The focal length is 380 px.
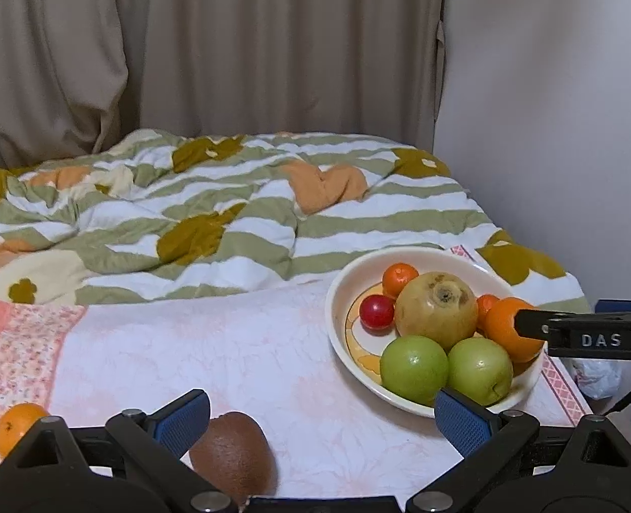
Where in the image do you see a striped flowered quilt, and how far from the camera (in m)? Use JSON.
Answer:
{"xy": [221, 218], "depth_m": 0.792}

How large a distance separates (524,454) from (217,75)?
139.4 cm

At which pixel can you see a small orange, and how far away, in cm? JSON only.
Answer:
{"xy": [17, 428], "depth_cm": 18.3}

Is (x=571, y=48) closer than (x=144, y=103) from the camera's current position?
Yes

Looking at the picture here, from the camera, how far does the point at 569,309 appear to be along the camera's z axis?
516 mm

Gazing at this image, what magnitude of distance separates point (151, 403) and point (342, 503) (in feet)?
0.84

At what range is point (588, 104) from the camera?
644mm

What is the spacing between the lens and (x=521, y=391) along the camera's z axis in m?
0.25

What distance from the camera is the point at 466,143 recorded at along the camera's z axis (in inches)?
45.39

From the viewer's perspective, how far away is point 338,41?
3.935 feet

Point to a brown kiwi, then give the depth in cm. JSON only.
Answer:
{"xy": [234, 448], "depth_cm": 20.5}

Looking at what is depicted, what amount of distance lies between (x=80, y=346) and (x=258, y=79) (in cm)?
118.5

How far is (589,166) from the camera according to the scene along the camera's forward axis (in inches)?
26.81

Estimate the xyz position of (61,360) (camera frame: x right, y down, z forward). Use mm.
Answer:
(-240, 89, 287)

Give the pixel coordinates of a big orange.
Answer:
(507, 326)

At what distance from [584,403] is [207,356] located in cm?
34.3

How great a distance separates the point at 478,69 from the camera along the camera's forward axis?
1.01 metres

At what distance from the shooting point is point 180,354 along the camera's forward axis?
30.4cm

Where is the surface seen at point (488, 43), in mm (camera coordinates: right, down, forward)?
(512, -667, 929)

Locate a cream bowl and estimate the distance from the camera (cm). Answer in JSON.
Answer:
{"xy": [340, 329], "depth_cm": 31.2}

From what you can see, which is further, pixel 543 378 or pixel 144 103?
pixel 144 103

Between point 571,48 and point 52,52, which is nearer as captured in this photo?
point 571,48
